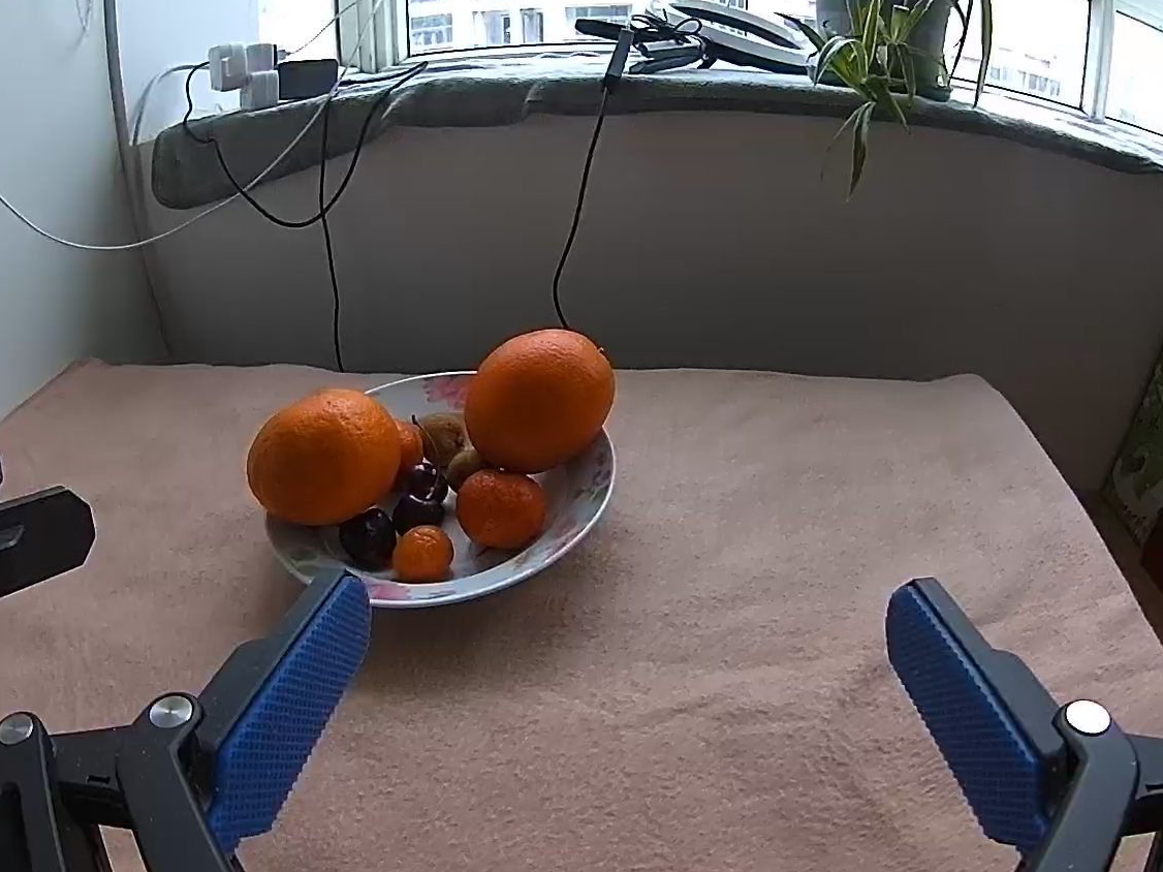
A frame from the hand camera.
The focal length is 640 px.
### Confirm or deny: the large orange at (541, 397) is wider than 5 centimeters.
yes

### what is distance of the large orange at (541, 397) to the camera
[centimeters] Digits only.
28.6

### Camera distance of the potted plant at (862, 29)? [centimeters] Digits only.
38.7

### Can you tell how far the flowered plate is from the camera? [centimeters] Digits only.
30.4

